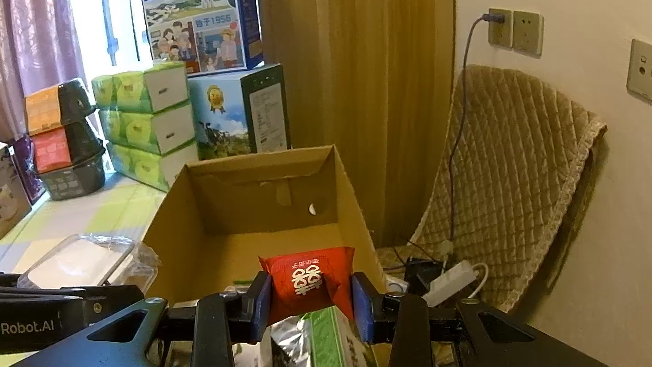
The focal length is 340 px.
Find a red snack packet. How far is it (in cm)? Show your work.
Location: (312, 280)
Endpoints: (306, 252), (309, 311)
Size in the image = √((309 - 306)² + (311 - 252)²) = 59 px
Physical size ≈ 2.5 cm
Distance from the camera = focal length × physical size / size in the image = 340 × 2.5 / 59 = 14.4 cm
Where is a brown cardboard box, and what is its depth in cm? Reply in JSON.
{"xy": [230, 211], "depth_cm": 48.9}
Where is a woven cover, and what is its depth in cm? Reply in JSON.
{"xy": [522, 160], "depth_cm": 55.4}
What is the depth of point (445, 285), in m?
0.687
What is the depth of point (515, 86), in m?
0.554
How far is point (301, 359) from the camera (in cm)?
28.0
